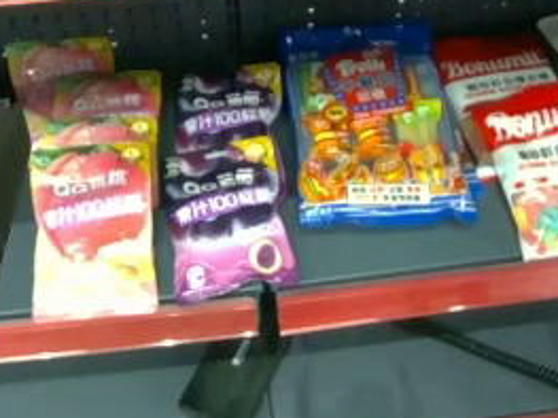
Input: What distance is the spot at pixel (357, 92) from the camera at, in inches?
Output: 27.2 in
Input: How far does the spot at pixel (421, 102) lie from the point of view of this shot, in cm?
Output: 69.2 cm
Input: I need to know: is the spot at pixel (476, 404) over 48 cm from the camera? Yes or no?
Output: yes
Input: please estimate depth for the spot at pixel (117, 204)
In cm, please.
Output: 63.4 cm
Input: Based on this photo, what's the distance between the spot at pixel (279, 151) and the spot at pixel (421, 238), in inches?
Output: 6.3 in
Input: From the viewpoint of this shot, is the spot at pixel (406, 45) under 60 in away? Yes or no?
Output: yes
